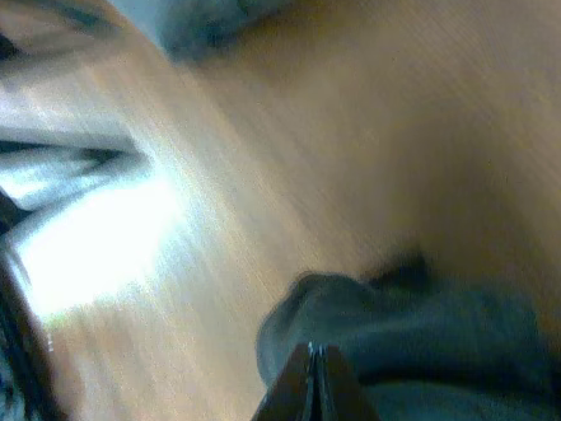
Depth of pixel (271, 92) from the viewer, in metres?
Seen from the camera, pixel (271, 92) lies at a depth of 0.398 m.

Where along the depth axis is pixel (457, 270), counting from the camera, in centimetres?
Pixel (457, 270) appears at a camera distance of 31.8 cm.

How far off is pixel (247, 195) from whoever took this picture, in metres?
The camera sees pixel (247, 195) at a depth of 0.390 m.

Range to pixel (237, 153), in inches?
Pixel (237, 153) appears at a camera distance of 15.8 in.

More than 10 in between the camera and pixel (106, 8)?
yes

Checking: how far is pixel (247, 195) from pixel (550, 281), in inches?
Between pixel (247, 195) and pixel (550, 281), the distance is 10.3 in.

